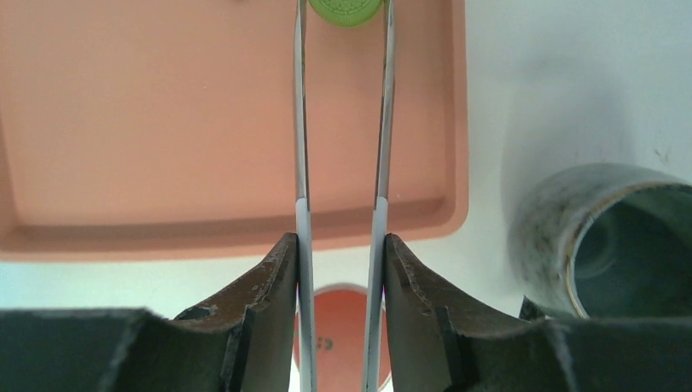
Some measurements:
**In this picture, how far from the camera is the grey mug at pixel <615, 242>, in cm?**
approximately 23.3 centimetres

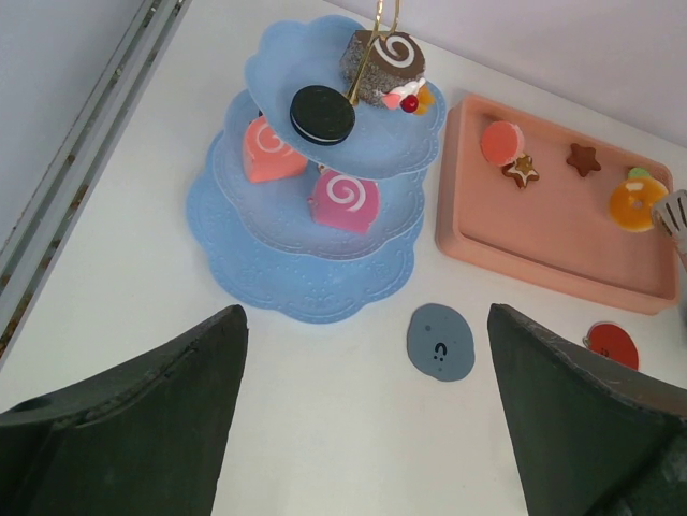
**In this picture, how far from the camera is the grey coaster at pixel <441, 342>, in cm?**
approximately 51.9 centimetres

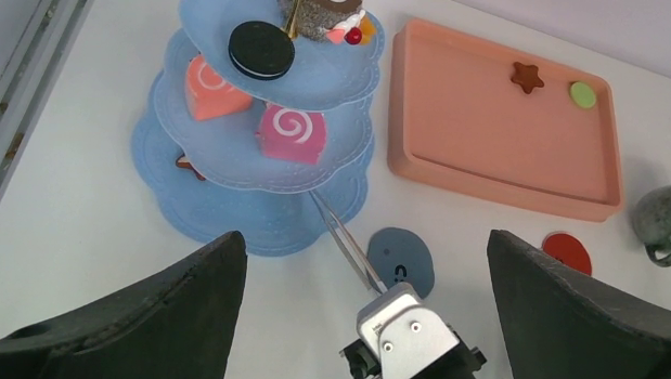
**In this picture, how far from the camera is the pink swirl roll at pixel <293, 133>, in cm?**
approximately 40.5 centimetres

